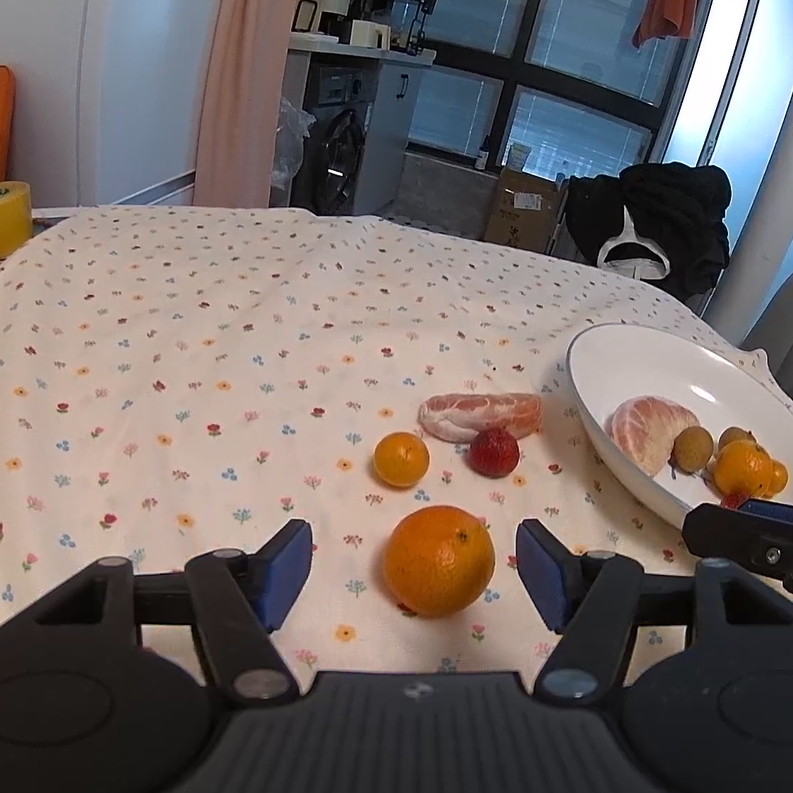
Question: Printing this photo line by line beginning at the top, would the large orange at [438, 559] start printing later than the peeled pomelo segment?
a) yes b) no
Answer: a) yes

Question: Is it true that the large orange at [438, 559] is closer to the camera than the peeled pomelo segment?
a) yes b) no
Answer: a) yes

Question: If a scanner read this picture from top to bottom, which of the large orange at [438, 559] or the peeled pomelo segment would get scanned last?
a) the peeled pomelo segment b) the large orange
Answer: b) the large orange

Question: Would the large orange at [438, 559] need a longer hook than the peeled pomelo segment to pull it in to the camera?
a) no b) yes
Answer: a) no

